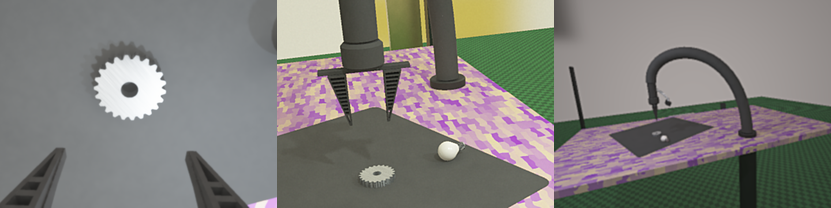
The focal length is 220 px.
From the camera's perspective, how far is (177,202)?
0.248 metres

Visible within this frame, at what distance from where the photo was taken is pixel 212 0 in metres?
0.149

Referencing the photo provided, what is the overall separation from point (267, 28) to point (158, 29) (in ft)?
0.245

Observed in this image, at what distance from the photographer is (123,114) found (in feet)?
0.585

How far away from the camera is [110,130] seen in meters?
0.198

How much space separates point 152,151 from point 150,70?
0.086 meters

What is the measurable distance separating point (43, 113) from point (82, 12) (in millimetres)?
93

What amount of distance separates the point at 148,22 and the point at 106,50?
36 mm

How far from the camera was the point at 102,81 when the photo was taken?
0.163 meters

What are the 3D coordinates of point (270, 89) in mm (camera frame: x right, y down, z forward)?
(103, -12, 182)

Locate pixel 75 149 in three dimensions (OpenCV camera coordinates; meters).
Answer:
(-0.061, 0.044, 0.208)

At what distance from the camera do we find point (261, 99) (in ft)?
0.612

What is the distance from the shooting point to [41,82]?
6.82 inches

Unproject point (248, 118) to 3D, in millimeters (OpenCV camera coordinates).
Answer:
(93, 12, 195)

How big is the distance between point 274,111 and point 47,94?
191mm

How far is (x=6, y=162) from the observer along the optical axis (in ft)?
0.704

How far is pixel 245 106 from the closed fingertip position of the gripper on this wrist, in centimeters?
13.5

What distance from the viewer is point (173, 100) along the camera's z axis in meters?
0.185

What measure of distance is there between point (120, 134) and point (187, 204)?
0.120 m
